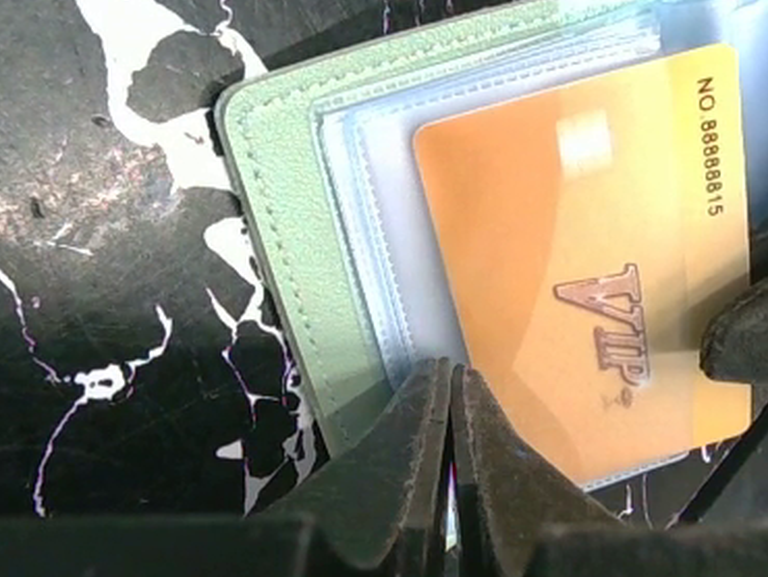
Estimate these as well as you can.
- the orange credit card physical width: 5.3 cm
- measured depth of the orange credit card: 13.7 cm
